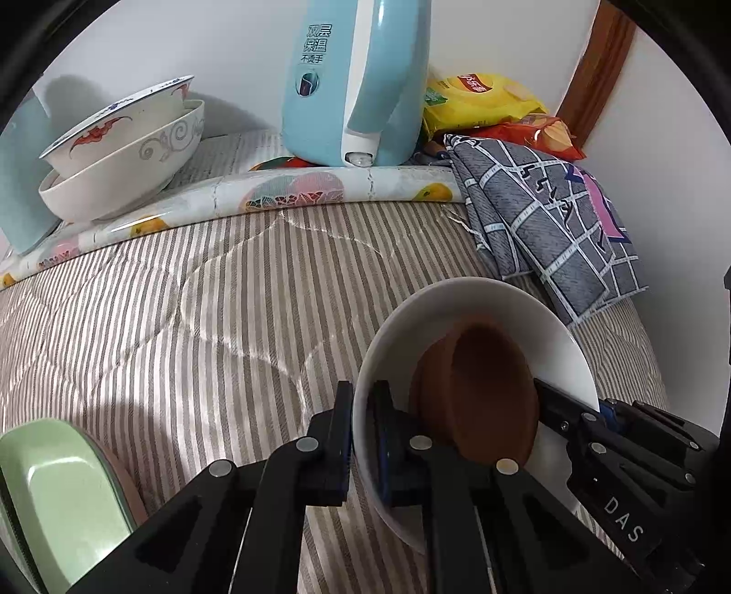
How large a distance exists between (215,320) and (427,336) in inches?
4.86

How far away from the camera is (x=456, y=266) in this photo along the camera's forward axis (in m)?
0.21

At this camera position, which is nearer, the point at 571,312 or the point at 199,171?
the point at 571,312

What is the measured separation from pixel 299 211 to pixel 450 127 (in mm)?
204

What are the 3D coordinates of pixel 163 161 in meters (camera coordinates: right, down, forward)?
(-0.159, -0.127, 0.158)

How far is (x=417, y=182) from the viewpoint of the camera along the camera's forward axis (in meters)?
0.21

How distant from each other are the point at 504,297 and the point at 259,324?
0.14 meters

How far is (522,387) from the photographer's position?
11.8 centimetres

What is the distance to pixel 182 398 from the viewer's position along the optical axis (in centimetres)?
13.0

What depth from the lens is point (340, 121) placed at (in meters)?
0.19

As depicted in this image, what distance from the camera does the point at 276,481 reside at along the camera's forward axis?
2.38 inches

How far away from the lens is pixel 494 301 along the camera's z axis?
0.13 metres

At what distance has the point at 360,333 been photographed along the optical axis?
16.7 centimetres

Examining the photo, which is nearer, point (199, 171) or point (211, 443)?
point (211, 443)

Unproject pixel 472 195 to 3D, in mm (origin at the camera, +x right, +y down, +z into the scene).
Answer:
(93, -102, 204)

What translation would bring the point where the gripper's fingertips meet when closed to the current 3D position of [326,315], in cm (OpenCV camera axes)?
(-2.0, -3.7, 3.9)

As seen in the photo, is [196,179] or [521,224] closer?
[521,224]

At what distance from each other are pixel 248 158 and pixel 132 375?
23.8cm

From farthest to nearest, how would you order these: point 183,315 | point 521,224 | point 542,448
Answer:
point 521,224
point 183,315
point 542,448

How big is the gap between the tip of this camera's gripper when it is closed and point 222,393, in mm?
76

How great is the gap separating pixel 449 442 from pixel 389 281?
4.94 inches

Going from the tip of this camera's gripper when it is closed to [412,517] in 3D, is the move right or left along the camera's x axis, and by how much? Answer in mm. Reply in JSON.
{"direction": "right", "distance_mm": 19}

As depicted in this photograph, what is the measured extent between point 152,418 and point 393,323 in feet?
0.47

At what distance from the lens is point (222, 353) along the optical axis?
0.485ft

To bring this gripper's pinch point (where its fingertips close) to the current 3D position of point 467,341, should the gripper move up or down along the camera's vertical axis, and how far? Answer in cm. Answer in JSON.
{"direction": "up", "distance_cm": 2.5}

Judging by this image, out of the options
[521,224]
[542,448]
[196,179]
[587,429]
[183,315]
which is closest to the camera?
[587,429]

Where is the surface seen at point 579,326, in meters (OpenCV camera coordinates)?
(0.202, 0.007, 0.201)
